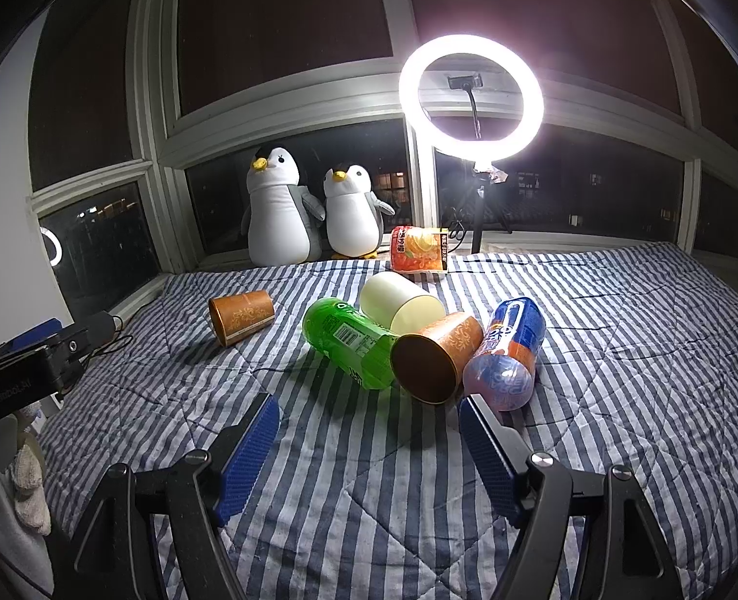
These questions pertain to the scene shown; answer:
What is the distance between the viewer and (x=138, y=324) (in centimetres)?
50.8

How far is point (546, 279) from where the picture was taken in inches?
18.50

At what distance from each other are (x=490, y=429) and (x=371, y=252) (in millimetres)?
608

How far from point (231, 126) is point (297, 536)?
80.2 cm

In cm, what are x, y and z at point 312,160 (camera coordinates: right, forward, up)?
(-14.0, 68.0, 34.9)

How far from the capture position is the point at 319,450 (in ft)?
0.77

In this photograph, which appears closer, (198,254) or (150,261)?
(150,261)

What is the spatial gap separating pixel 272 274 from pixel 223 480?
58.4 centimetres

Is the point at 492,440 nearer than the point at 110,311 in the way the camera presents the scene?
Yes

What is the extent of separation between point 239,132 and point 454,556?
84.1 cm

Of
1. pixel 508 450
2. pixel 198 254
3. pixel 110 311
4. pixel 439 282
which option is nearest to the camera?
pixel 508 450

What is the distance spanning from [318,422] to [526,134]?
22.03 inches

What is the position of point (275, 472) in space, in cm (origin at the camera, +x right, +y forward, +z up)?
(-8.0, 21.6, -14.6)

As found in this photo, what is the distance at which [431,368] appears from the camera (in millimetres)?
287

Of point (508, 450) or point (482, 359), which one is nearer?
point (508, 450)

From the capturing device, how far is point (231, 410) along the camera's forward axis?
0.29 meters

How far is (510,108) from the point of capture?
1.617 feet

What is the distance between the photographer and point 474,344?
0.28m

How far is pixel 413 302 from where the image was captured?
316mm

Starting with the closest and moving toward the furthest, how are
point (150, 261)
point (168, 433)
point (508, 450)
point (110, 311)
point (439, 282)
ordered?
point (508, 450) → point (168, 433) → point (439, 282) → point (110, 311) → point (150, 261)

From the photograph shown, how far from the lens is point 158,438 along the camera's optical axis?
9.61 inches

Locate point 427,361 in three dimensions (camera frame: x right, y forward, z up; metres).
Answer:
(0.058, 0.289, -0.060)

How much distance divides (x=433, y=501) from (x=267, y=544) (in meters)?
0.13
